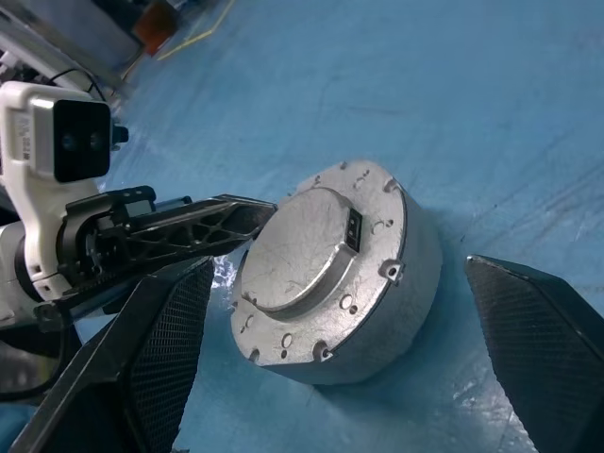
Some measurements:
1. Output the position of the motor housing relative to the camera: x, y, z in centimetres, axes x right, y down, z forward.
(3.8, 2.5, 12.7)
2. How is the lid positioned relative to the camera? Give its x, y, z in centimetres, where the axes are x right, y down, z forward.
(0.6, 1.1, 13.7)
